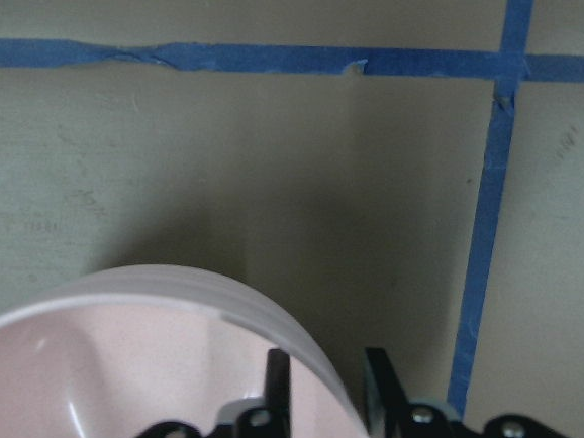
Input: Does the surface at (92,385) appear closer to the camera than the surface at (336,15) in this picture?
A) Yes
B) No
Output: B
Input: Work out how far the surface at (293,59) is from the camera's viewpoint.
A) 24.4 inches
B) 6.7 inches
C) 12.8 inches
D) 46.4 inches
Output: B
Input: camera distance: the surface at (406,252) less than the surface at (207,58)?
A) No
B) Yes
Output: A
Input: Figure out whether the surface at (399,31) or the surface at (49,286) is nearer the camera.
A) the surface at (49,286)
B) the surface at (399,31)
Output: B
